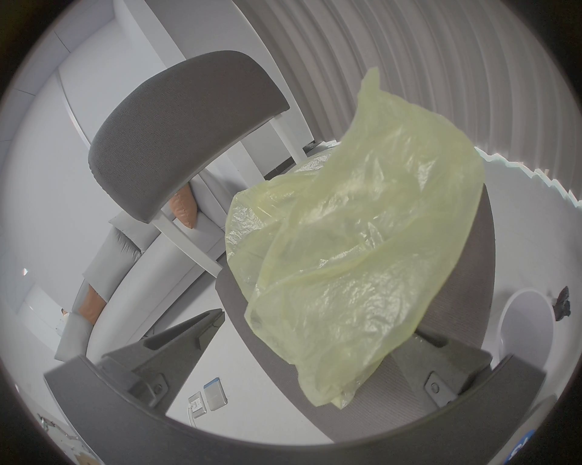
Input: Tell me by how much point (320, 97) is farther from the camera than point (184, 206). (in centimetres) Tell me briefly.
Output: The range offset of point (320, 97) beyond point (184, 206) is 61 cm.
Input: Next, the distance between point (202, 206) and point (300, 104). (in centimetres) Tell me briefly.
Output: The Euclidean distance from point (202, 206) to point (300, 104) measures 169 cm.
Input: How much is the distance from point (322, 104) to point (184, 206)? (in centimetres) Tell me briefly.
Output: The distance from point (322, 104) to point (184, 206) is 164 cm.
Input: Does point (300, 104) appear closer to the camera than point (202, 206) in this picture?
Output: no
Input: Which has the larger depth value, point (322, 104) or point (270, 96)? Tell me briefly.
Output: Given point (322, 104) and point (270, 96), the farther one from the lens is point (322, 104).
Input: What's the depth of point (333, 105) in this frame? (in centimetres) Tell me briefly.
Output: Point (333, 105) appears at a camera distance of 128 cm.
